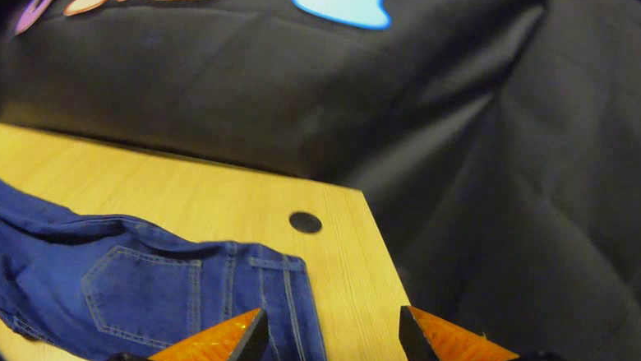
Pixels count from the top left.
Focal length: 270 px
how far away is the surface at (499, 64) from the camera in this shot
Report lengths in centimeters.
About 46.0 centimeters.
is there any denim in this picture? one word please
yes
How much further from the camera does the surface at (205, 144) appear to be than the back pocket at (144, 297)? Report lengths in centimeters.
About 25.6 centimeters.
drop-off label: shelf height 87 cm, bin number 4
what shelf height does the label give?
87 cm
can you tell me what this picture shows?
a piece of blue denim clothing lies on a light wooden table in front of a black backdrop, with orange and black gripper fingers at the bottom edge.
Depth reading at the surface at (383, 144)? Report lengths in centimeters.
About 53.9 centimeters.
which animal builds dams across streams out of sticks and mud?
the beaver
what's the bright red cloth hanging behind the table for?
the cloth behind the table is black, not red, and it looks like a backdrop.
What is the true 3D distance from the back pocket at (144, 297) to the surface at (162, 326)? Report lengths in centimeters.
About 3.8 centimeters.
